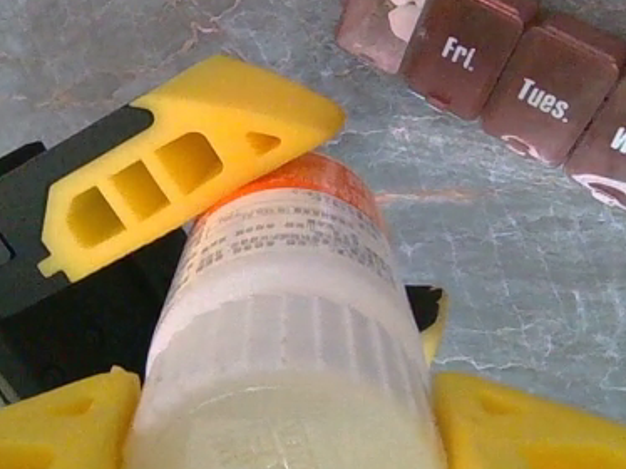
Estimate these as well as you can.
distance from fingertips to the pill bottle located at <282, 265>: 0.02 metres
fingers to the pill organiser located at <533, 87> forward along the gripper's pointing direction: 0.11 metres
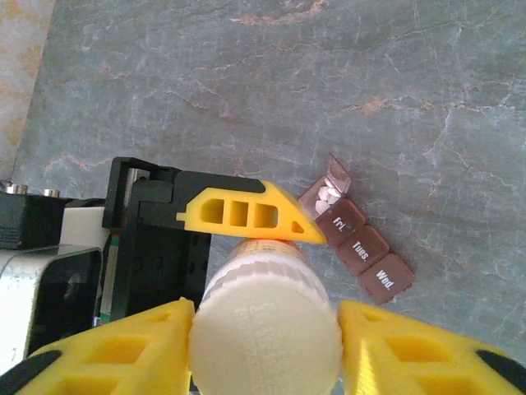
distance from fingertips to the containers located at <363, 248>: 0.19 metres
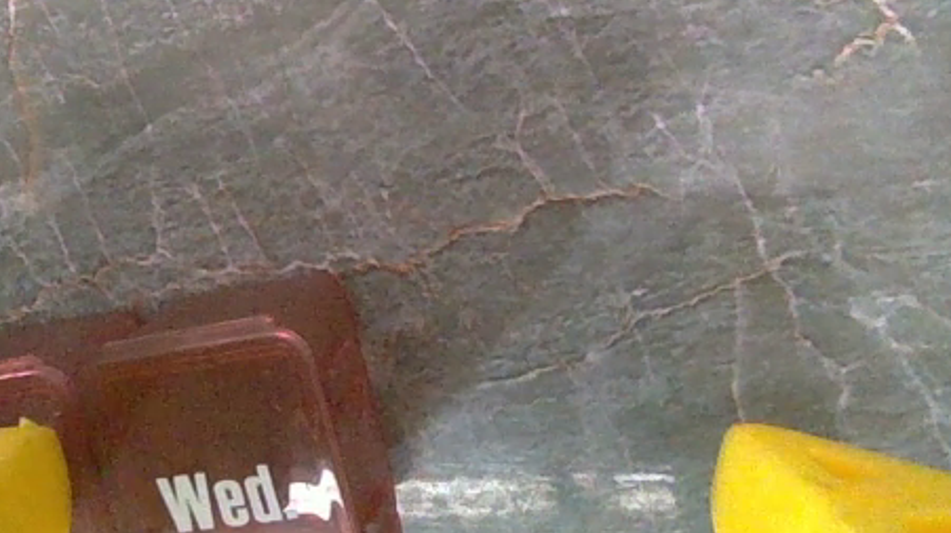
distance from fingertips to the containers located at <233, 489>: 0.02 metres
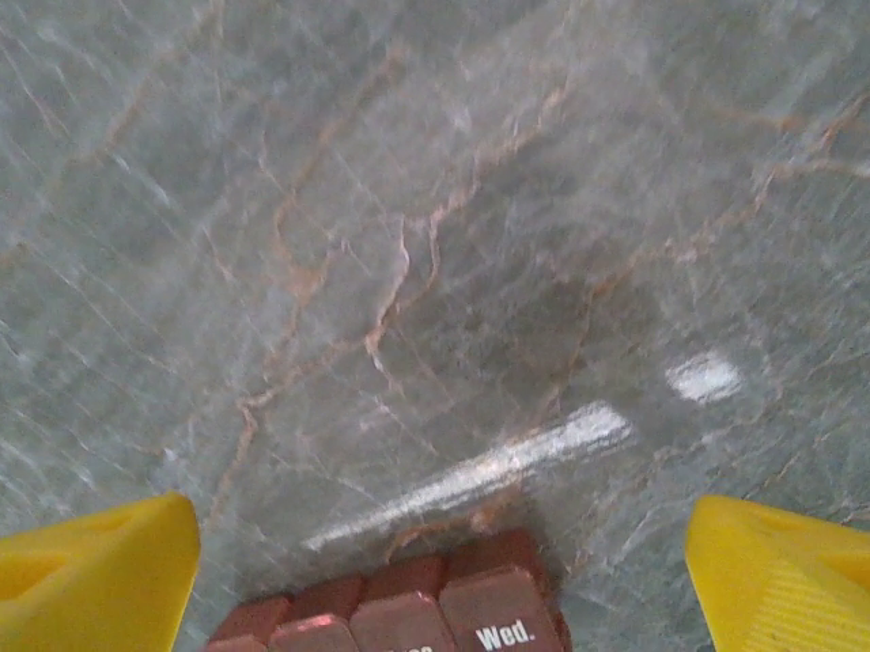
distance from fingertips to the pill box located at <408, 614>: 0.08 metres
